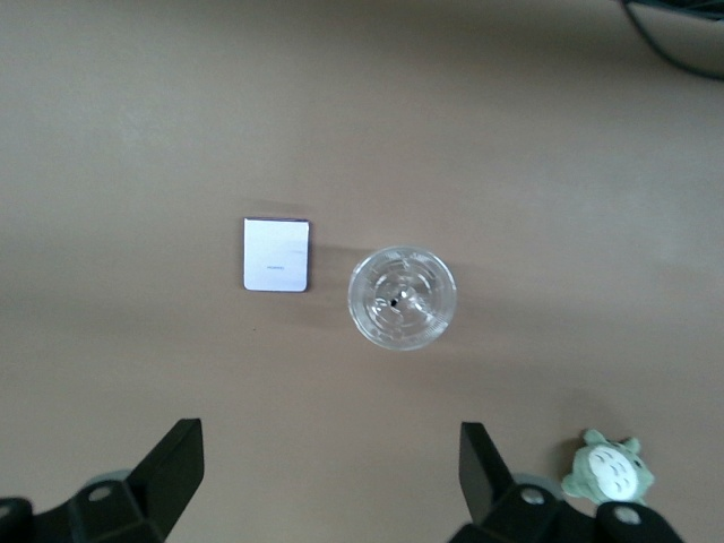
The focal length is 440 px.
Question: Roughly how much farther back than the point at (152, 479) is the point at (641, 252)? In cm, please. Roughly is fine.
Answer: From the viewpoint, the point at (641, 252) is farther than the point at (152, 479) by approximately 44 cm.

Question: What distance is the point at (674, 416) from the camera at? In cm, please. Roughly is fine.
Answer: As far as I can tell, the point at (674, 416) is 59 cm from the camera.

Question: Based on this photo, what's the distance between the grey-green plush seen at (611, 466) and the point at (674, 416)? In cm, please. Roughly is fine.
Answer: The actual distance between the grey-green plush seen at (611, 466) and the point at (674, 416) is close to 14 cm.

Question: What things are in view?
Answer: A small white and silver rectangular object, a round clear glass or plastic item, a grey-green plush toy, black gripper fingers and part of a dark object with a cable are in view.

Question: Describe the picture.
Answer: Seen from above, a pale rectangular object and a round clear item sit on a plain beige surface, with a grey-green plush toy at the lower right, two black gripper fingers at the bottom edge and a dark cable at the top right.

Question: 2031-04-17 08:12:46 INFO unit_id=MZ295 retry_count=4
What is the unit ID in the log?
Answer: The unit ID is MZ295.

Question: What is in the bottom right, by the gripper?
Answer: It is a small grey-green plush toy with a white belly.

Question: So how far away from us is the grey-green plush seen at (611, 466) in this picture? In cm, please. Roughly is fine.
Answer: Relative to the camera, the grey-green plush seen at (611, 466) sits at a depth of 54 cm.

